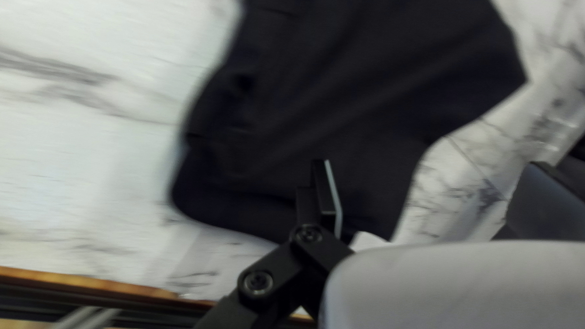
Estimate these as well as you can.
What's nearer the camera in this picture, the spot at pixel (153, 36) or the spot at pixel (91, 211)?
Measured from the camera, the closer of the spot at pixel (153, 36) and the spot at pixel (91, 211) is the spot at pixel (153, 36).
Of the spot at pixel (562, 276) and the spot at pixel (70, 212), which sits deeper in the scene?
Seen from the camera, of the spot at pixel (562, 276) and the spot at pixel (70, 212) the further one is the spot at pixel (70, 212).
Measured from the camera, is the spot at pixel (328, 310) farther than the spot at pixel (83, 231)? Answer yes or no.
No
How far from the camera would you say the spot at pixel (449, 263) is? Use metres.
The z-distance from the camera to the spot at pixel (449, 263) is 0.074 m.
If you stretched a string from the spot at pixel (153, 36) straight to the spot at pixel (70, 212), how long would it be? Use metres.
Going straight from the spot at pixel (153, 36) to the spot at pixel (70, 212) covers 0.132 m.
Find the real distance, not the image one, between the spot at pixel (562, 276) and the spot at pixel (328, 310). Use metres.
The distance separating the spot at pixel (562, 276) and the spot at pixel (328, 310) is roughly 0.048 m.
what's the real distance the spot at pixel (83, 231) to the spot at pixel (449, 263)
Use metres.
The real-world distance between the spot at pixel (83, 231) and the spot at pixel (449, 263) is approximately 0.250 m.
